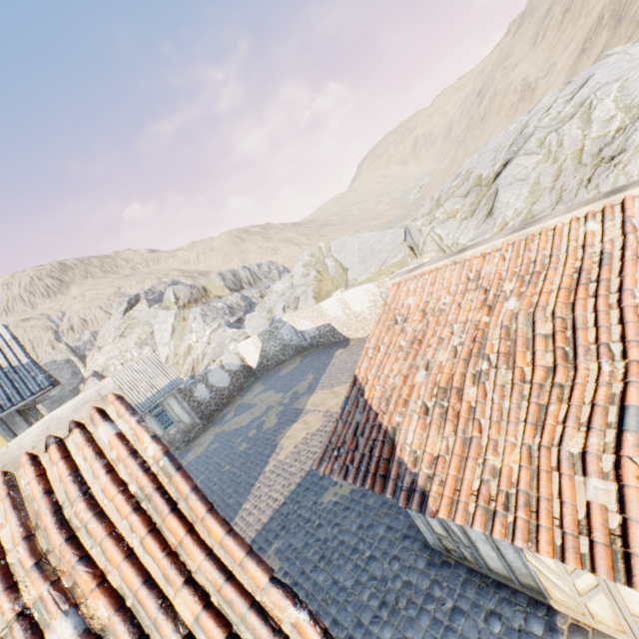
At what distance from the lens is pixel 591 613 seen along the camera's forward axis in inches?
162

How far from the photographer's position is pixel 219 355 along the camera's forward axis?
32500mm

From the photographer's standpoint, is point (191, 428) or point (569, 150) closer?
point (569, 150)

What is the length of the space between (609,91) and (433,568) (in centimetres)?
1616

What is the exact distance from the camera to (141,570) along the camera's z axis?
85.4 inches

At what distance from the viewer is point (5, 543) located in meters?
2.29

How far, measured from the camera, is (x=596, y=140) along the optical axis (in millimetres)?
10766

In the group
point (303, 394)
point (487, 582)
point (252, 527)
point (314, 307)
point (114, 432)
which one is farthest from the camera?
point (314, 307)

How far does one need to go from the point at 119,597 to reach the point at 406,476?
2.97 meters

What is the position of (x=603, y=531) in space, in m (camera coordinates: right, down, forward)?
(2.09, 1.56, 2.35)

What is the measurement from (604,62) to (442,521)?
19504 millimetres

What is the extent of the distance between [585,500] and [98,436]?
13.5 feet

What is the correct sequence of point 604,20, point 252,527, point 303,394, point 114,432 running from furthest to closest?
point 604,20
point 303,394
point 252,527
point 114,432

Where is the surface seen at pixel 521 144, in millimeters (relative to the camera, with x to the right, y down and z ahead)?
(8726, -7562, 13789)

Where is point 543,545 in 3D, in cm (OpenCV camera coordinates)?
(178, 179, 254)

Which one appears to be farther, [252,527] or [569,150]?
[569,150]

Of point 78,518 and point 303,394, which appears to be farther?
point 303,394

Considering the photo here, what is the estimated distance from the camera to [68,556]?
7.23ft

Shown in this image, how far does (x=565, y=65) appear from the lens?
4878cm

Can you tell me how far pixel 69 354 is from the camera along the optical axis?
47.3 meters

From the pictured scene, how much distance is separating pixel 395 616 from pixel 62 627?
5710 mm

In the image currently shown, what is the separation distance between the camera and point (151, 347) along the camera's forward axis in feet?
145

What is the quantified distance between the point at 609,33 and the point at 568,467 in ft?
201
